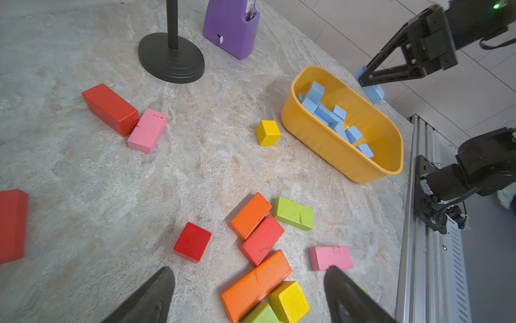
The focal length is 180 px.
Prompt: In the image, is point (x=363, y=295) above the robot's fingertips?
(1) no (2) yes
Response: (1) no

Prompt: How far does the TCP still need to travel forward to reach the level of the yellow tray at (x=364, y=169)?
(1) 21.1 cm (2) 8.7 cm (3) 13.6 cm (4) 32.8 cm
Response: (1) 21.1 cm

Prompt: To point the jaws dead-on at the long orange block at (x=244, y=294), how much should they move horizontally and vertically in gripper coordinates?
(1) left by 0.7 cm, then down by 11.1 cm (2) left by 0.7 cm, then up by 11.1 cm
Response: (1) left by 0.7 cm, then down by 11.1 cm

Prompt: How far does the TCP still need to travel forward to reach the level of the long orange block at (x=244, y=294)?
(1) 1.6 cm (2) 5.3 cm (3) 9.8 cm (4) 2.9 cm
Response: (2) 5.3 cm

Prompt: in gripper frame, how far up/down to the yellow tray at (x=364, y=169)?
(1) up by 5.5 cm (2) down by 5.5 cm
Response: (2) down by 5.5 cm

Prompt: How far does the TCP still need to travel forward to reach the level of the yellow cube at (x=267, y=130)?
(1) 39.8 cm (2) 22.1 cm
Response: (2) 22.1 cm

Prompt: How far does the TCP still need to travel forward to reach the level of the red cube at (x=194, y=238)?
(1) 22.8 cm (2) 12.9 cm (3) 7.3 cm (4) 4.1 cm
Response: (3) 7.3 cm

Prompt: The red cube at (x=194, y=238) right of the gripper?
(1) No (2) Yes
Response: (1) No

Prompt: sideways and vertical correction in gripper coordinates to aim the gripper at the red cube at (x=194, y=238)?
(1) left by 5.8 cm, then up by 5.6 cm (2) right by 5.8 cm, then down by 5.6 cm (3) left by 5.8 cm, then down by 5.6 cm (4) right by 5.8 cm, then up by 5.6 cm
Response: (3) left by 5.8 cm, then down by 5.6 cm

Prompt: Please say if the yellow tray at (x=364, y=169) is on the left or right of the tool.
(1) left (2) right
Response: (2) right

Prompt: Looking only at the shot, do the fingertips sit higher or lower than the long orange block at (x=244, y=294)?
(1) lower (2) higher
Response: (2) higher

